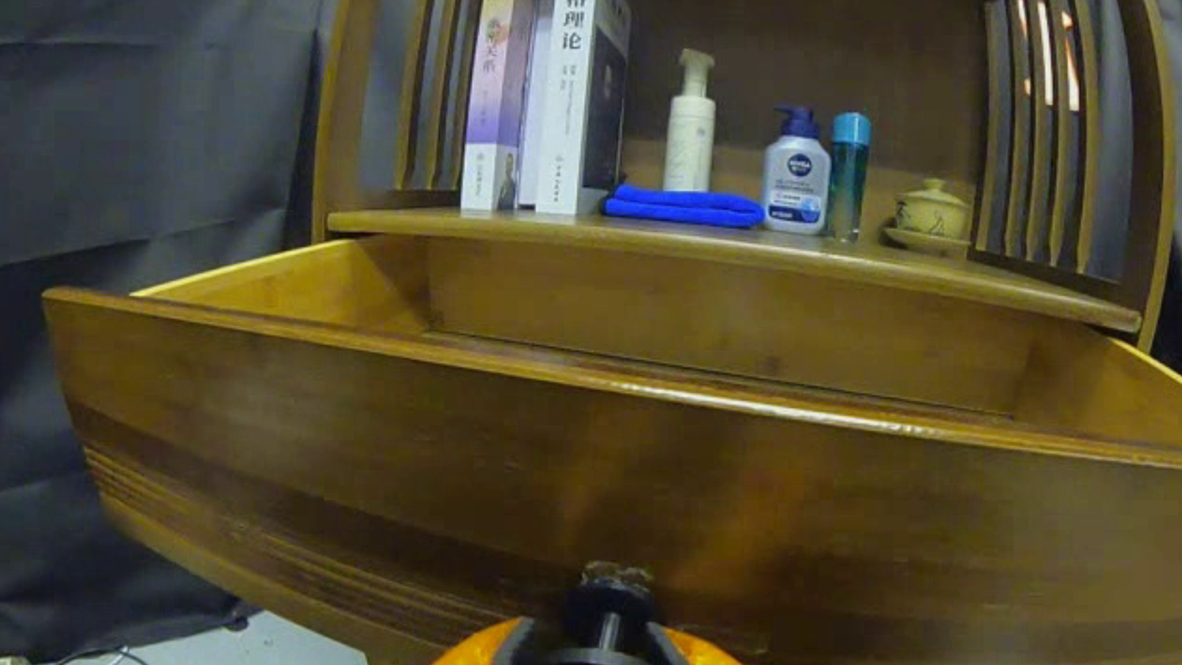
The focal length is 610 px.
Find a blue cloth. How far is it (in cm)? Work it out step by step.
Location: (697, 208)
Endpoints: (606, 198), (761, 213)
Size in pixels = √((761 − 606)² + (213 − 198)²) = 156 px
Real size ≈ 13.4 cm
Distance from the camera = focal length × real size / size in pixels = 610 × 13.4 / 156 = 52.4 cm
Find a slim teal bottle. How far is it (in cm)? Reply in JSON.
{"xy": [847, 156], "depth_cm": 50.3}
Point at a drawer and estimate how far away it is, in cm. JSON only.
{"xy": [980, 531], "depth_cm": 13.5}
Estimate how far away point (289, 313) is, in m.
0.337
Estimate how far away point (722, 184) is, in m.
0.629
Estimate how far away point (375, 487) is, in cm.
16.9
